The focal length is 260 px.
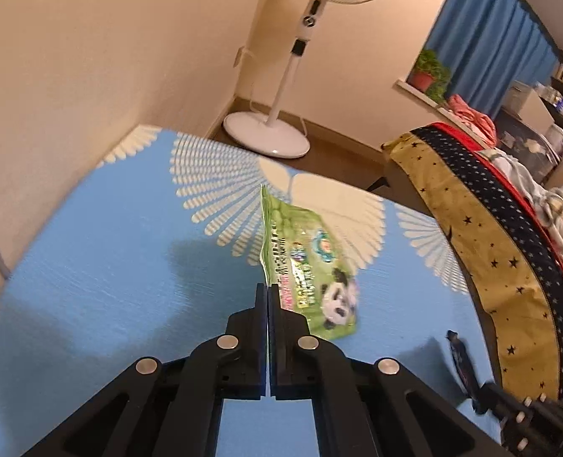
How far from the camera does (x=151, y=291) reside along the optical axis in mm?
155

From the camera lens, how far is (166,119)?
1.255 feet

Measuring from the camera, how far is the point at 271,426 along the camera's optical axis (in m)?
0.124

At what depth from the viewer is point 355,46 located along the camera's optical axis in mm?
984

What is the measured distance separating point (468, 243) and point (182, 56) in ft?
2.399

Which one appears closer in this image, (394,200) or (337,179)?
(394,200)

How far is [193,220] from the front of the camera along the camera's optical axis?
0.699 feet

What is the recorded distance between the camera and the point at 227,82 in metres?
0.840

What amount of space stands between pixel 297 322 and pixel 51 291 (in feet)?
0.514

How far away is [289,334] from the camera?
0.086 metres

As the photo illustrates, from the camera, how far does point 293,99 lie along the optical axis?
3.955 feet

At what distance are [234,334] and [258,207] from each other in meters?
0.176

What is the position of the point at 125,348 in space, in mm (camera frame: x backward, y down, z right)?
(-122, 72, -92)

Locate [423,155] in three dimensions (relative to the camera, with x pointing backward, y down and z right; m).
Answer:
(-0.779, -0.251, 0.497)

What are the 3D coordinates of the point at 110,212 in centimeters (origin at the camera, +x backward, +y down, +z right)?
(-17.7, -1.3, -13.9)

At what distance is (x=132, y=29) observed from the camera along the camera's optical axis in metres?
0.162

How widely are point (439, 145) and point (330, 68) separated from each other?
0.675 m

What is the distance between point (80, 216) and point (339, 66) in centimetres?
128.1

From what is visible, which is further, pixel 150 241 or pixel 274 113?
pixel 274 113

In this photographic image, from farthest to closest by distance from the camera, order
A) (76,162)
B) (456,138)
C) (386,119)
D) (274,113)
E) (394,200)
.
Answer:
(386,119), (274,113), (394,200), (456,138), (76,162)

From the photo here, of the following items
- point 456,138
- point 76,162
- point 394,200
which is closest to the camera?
point 76,162

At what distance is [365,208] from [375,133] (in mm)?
1216

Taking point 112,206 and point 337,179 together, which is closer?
point 112,206
